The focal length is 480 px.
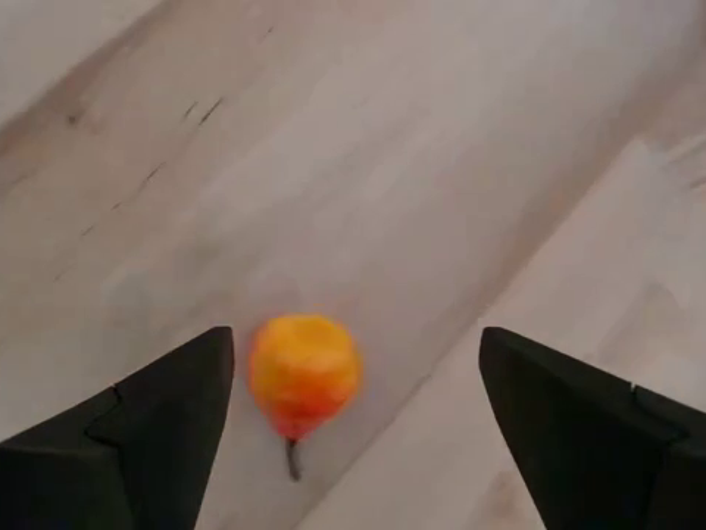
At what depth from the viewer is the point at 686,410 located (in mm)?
71

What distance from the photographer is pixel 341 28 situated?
0.150 m

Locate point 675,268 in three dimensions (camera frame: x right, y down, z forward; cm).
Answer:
(13.3, 0.2, 20.6)

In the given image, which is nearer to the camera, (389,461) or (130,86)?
(130,86)

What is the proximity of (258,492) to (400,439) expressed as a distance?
0.048 metres

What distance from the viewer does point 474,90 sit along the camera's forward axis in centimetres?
16.9

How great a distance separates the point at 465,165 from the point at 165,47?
4.00 inches

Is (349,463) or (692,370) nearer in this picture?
(349,463)

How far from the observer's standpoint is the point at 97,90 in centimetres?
12.2

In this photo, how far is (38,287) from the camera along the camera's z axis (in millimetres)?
116

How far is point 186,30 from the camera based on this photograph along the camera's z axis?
0.131m

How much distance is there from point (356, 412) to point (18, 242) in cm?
10.7

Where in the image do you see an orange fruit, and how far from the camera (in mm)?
[302,374], 116 mm

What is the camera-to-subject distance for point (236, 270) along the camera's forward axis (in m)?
0.136

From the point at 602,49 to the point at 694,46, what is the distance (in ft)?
0.172

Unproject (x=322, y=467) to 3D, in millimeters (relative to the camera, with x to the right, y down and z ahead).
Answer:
(-10, 62, 145)

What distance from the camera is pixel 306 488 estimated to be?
14.3 centimetres

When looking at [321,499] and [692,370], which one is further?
[692,370]
